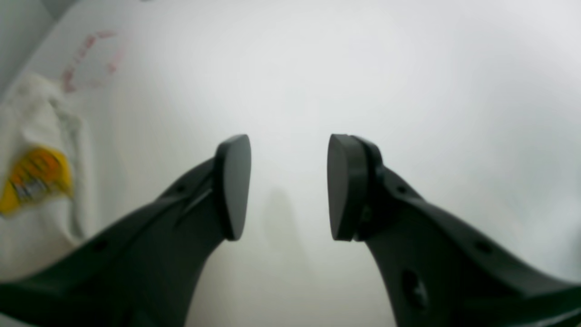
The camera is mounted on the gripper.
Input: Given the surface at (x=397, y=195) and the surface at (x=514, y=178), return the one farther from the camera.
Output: the surface at (x=514, y=178)
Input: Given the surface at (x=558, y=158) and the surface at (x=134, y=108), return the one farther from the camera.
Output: the surface at (x=134, y=108)
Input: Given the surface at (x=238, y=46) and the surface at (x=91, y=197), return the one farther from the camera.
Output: the surface at (x=238, y=46)
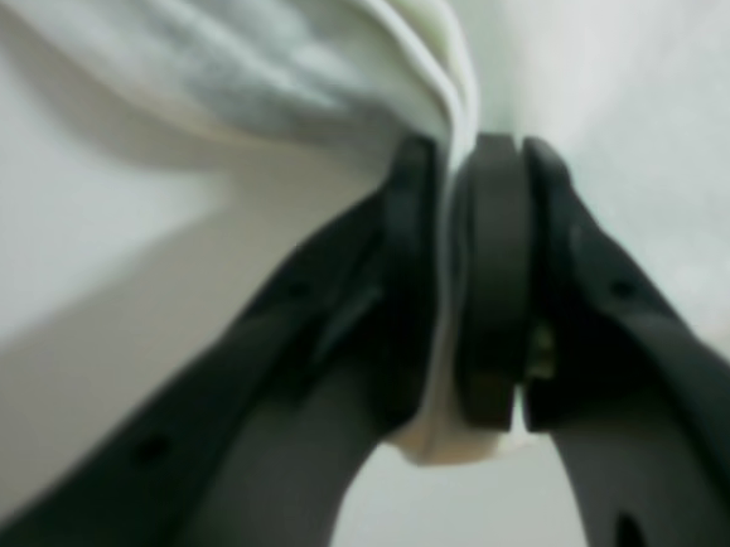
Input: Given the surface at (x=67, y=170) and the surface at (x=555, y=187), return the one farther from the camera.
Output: the surface at (x=67, y=170)
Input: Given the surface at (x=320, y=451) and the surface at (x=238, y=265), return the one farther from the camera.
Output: the surface at (x=238, y=265)
